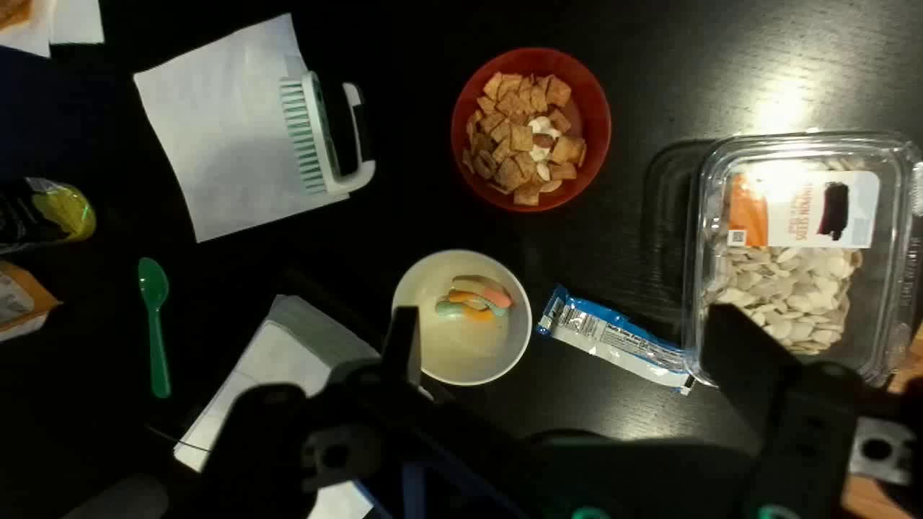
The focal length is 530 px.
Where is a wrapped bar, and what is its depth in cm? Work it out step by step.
Pixel: (620, 339)
Opposite edges: (546, 307), (689, 370)
Size in the image = √((689 − 546)² + (370 − 307)²) = 156 px
Actual size ≈ 13.1 cm
Depth = focal length × actual size / size in the image = 530 × 13.1 / 156 = 44.5 cm
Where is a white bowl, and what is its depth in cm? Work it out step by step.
Pixel: (469, 364)
Opposite edges: (437, 252), (496, 379)
Size in the image = √((496 − 437)² + (379 − 252)²) = 140 px
Actual size ≈ 11.7 cm
Depth = focal length × actual size / size in the image = 530 × 11.7 / 140 = 44.3 cm
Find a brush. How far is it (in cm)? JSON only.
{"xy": [317, 137], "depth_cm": 44.9}
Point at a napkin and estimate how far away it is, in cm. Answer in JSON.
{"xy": [217, 122], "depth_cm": 50.3}
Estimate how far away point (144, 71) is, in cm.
51.0
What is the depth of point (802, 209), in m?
0.358
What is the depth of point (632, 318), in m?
0.468
